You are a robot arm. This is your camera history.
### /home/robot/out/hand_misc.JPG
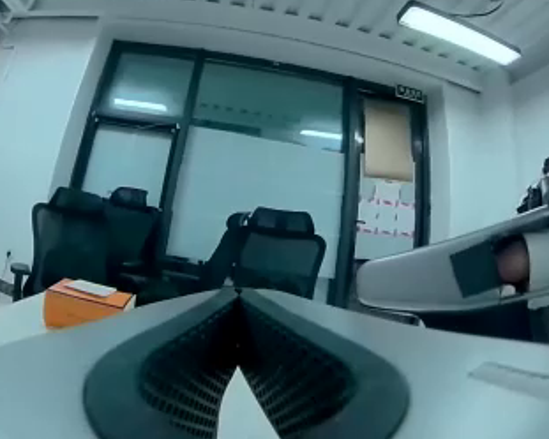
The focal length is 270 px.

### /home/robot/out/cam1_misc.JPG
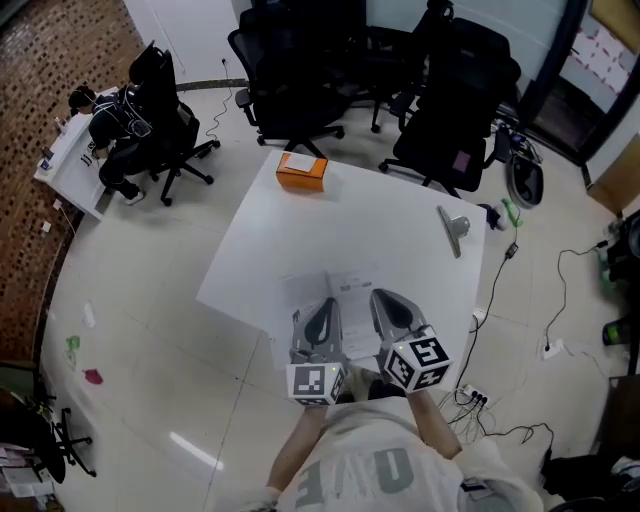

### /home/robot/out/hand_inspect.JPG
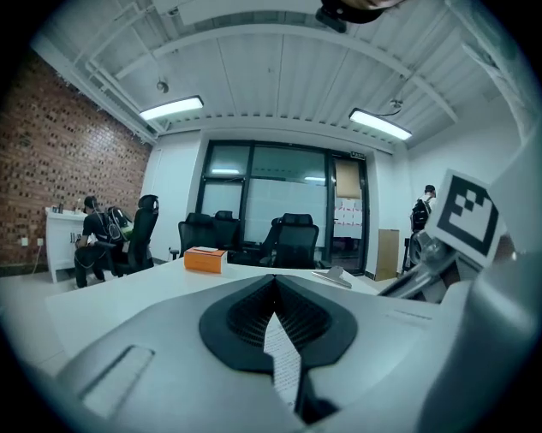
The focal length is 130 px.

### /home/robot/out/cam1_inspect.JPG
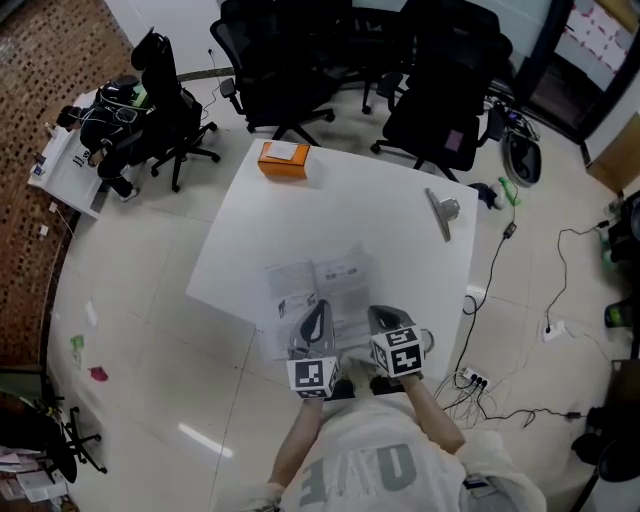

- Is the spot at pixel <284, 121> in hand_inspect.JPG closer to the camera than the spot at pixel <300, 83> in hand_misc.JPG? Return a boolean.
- True
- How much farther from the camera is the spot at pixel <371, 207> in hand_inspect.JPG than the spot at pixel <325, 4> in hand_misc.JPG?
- 44cm.
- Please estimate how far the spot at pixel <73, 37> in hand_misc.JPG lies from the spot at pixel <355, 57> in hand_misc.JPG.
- 268cm.
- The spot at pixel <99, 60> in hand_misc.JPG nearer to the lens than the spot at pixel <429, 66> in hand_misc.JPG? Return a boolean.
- True
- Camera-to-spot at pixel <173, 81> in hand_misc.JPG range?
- 214cm.
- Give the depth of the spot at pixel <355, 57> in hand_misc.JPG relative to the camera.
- 213cm.
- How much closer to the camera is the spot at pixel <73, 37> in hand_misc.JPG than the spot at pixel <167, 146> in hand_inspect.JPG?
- 40cm.
